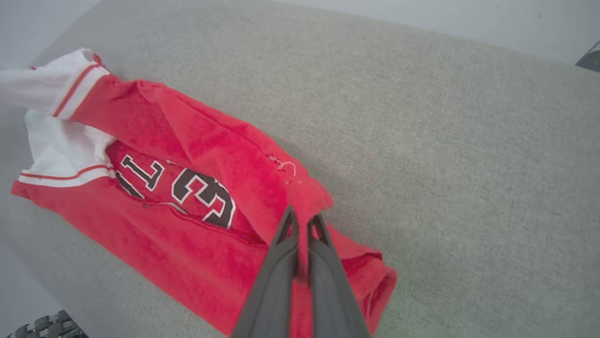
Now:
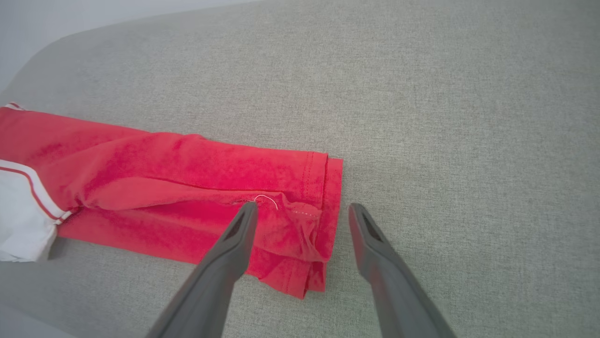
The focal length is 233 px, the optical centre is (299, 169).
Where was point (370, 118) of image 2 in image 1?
[453, 229]
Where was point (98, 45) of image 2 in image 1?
[166, 15]
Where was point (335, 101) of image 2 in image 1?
[417, 191]
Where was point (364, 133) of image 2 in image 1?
[441, 246]
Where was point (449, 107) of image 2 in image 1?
[549, 247]
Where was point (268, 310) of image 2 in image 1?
out of view
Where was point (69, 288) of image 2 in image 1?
[81, 289]
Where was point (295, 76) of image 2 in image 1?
[376, 139]
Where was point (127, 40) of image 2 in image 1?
[198, 21]
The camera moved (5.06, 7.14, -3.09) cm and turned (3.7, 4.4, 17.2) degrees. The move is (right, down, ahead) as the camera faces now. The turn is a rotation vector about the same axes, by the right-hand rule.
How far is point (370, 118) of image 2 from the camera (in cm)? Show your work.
Same point in image 1: (453, 229)
Lens distortion: small
Without the rotation = (453, 229) rotated by (-3.7, -4.4, -17.2) degrees = (443, 197)
Disparity in y = 197 - 118 = 79 px
Pixels from centre = 197 - 169 = 28 px
Depth = (focal length · move down - pixels from centre · move ahead) / disparity = (233 · 7.14 - 28 · (-3.09)) / 79 = (1663.62 - (-86.52)) / 79 = 1750.14 / 79 = 22.2 cm
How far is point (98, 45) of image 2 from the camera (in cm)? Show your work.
Same point in image 1: (166, 15)
Lens distortion: too large to triangulate
Depth ≈ 39.7 cm
